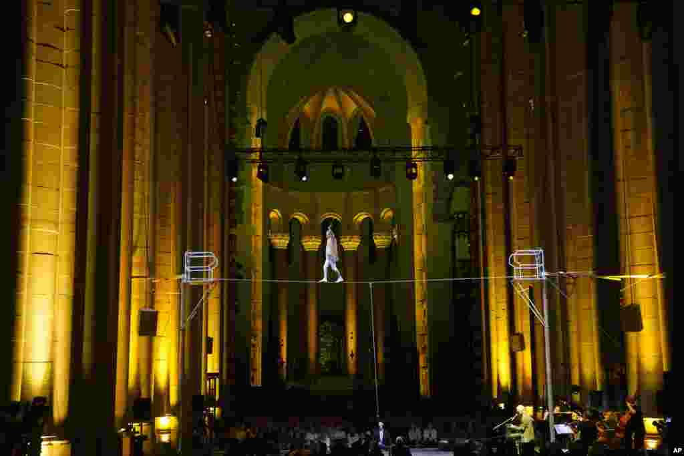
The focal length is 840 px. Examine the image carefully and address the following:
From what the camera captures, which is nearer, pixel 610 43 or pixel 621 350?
pixel 610 43

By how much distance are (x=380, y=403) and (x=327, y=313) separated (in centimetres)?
844

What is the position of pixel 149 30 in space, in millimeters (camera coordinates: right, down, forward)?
(-4161, -4284, 18156)

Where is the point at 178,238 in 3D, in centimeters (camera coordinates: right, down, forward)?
(-390, 24, 1995)

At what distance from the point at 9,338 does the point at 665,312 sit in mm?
9203

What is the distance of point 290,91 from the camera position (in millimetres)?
34969

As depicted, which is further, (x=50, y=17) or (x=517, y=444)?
(x=517, y=444)

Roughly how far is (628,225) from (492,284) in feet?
36.5

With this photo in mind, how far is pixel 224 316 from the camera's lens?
2747 cm

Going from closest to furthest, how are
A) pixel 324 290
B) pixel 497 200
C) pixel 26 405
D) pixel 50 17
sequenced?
pixel 26 405 < pixel 50 17 < pixel 497 200 < pixel 324 290

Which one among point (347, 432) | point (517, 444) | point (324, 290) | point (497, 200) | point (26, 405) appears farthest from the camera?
point (324, 290)

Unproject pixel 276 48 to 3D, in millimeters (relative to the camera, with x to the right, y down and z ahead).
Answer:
(-2455, -6774, 31594)

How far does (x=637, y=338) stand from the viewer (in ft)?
48.4

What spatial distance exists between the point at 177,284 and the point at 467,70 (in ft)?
49.1

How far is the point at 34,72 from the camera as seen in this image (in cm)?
1206

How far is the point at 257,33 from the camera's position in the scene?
103ft

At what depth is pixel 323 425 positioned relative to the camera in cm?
2477

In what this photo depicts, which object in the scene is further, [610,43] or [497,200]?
[497,200]

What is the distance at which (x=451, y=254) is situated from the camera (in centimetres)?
3241

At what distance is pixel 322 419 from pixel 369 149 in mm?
8507

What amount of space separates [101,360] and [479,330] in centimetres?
1929

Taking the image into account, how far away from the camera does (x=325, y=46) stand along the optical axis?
34.1 meters

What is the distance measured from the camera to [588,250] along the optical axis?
1862 cm
